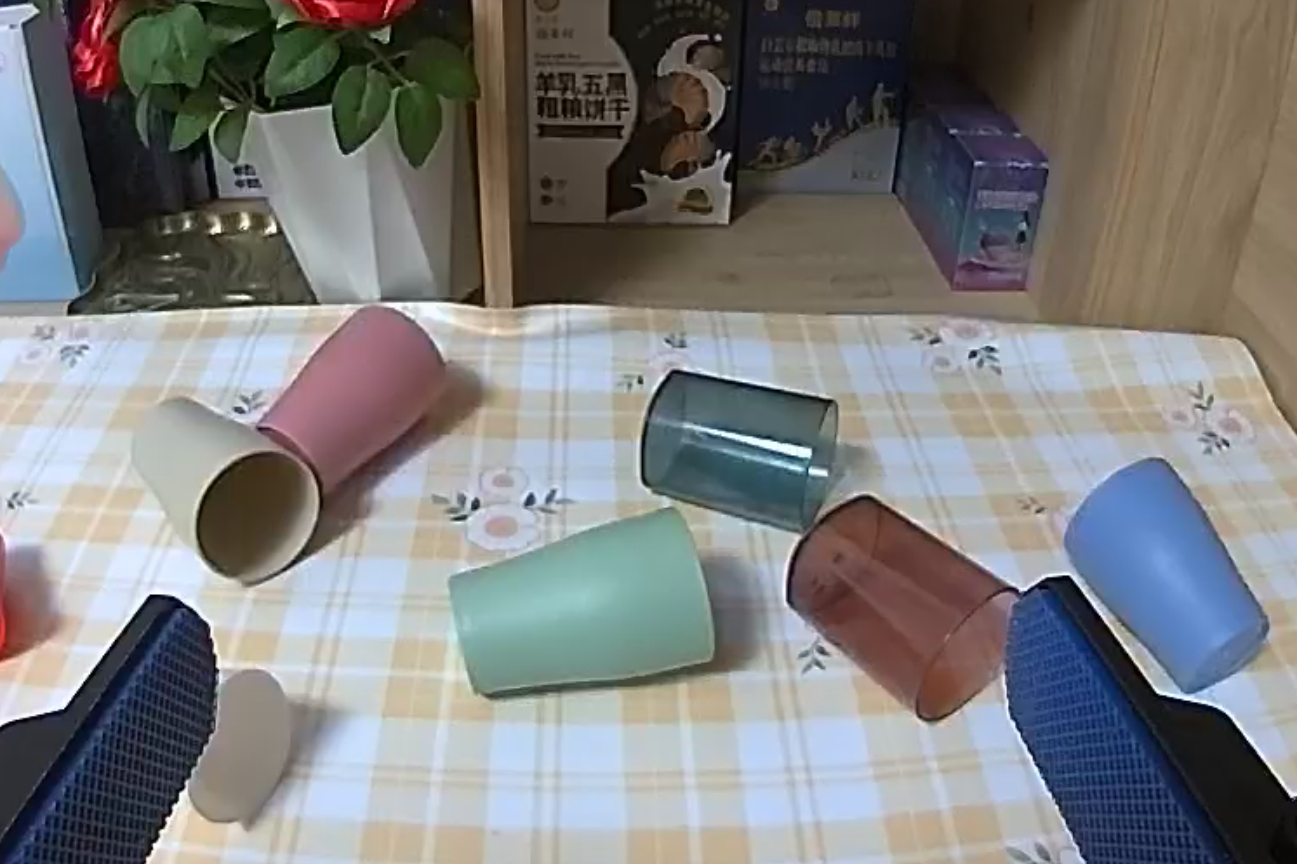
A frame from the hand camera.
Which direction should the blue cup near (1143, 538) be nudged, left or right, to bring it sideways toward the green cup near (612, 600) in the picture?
left
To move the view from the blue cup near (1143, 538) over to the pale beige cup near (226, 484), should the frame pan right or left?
left
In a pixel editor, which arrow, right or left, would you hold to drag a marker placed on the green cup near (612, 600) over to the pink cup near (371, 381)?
left
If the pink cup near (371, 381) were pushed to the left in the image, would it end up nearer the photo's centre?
no
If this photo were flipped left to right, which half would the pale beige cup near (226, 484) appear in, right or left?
right
